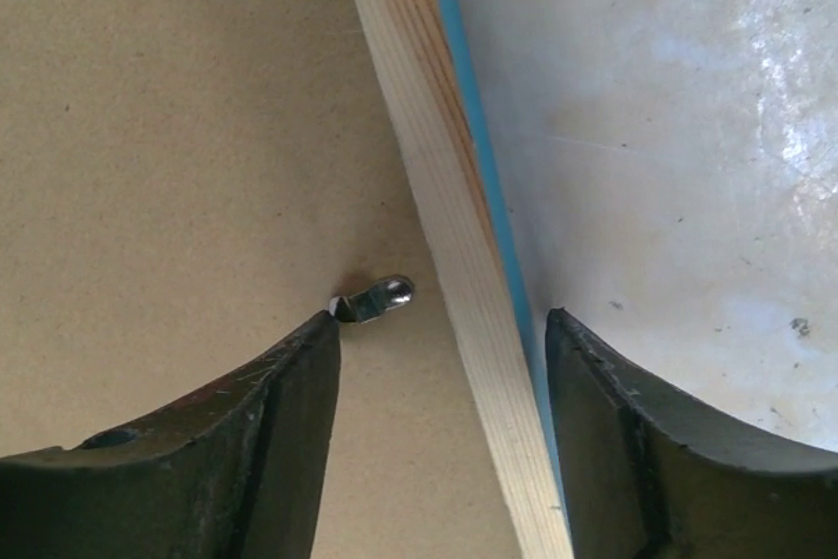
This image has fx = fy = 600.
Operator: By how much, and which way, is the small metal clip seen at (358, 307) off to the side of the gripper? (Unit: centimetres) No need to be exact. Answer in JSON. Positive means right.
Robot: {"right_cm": -2}
